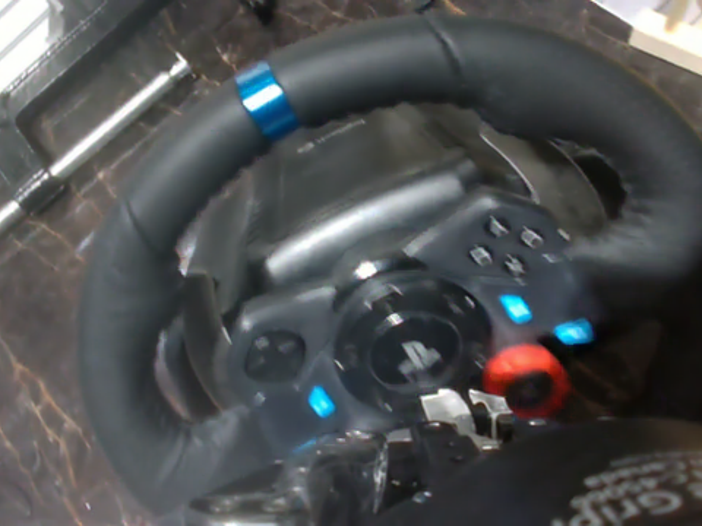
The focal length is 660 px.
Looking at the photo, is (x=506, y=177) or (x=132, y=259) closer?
(x=132, y=259)

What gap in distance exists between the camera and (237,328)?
0.275 m

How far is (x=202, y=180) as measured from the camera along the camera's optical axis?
230 mm

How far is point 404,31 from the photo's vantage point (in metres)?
0.218

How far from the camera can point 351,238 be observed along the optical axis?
327mm

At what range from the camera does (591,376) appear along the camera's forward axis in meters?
0.418

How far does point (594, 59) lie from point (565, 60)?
0.037 feet

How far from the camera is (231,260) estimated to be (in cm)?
35.8

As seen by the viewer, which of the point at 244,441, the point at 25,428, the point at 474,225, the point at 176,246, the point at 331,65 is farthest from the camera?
the point at 25,428

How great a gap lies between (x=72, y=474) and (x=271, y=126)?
377 mm

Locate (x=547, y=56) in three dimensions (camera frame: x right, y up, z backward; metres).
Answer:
(0.065, 0.068, -0.220)

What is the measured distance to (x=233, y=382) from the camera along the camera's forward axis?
0.927 feet

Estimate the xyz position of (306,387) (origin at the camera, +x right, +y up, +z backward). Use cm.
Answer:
(-2.0, -5.5, -29.0)

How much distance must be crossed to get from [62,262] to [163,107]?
0.156 metres

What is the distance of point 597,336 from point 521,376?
37 millimetres

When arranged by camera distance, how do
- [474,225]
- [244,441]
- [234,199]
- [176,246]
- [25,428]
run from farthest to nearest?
[25,428] > [234,199] > [244,441] > [474,225] > [176,246]

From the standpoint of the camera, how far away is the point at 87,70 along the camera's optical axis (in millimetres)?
601

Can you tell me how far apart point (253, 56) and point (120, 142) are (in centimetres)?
13.7

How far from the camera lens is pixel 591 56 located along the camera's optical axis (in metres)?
0.224

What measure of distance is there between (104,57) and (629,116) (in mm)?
510

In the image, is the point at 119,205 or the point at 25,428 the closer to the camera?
the point at 119,205

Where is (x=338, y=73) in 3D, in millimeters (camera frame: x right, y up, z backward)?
(-4, 62, -219)

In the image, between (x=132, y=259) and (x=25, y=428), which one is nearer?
(x=132, y=259)
